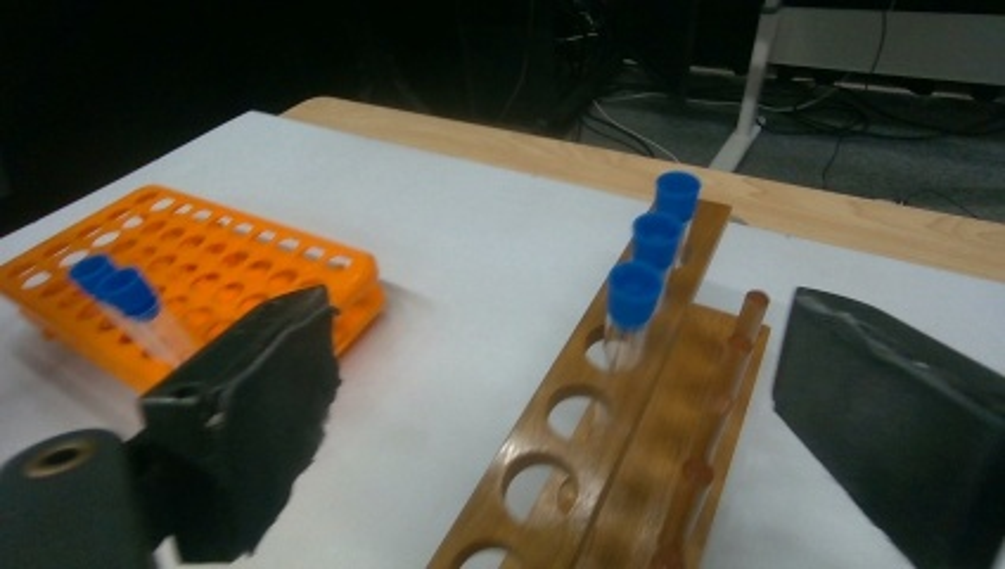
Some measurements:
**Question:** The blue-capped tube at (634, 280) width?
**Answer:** 0.5 in, roughly.

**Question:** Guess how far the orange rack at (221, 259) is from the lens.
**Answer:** About 12.6 in from the camera.

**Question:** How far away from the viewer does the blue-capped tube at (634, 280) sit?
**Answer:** It's roughly 6.3 in from the lens.

